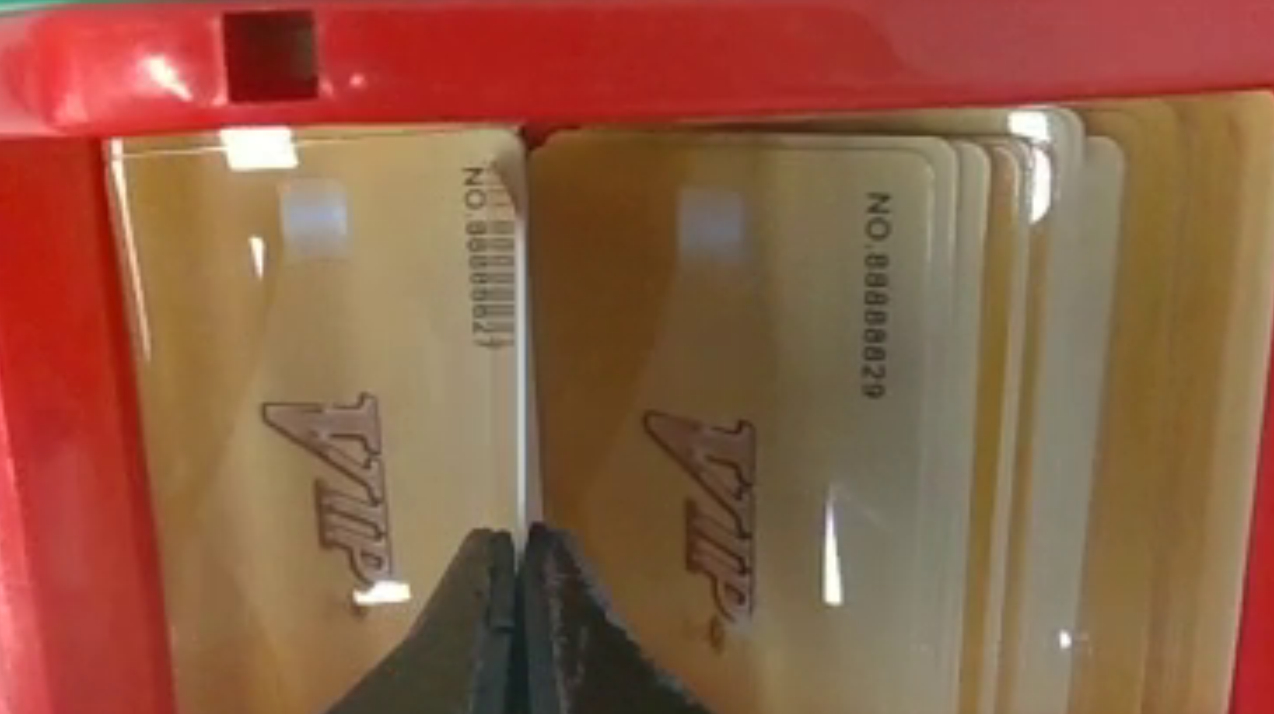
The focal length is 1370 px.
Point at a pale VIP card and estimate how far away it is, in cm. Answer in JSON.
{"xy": [323, 285], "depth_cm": 18.2}
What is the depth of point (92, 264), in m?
0.171
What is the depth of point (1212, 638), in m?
0.177
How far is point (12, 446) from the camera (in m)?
0.149
